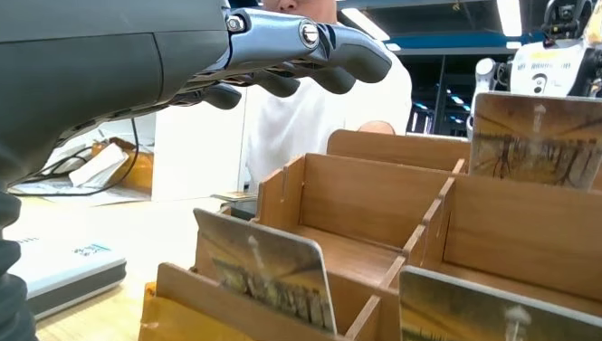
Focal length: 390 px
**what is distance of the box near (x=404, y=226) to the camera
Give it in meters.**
0.235 meters.

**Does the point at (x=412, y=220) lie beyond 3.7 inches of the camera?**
Yes.

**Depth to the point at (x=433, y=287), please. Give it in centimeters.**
9.7 centimeters.

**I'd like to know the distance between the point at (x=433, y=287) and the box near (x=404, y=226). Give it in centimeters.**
14.1 centimeters.

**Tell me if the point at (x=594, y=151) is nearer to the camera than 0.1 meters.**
No.

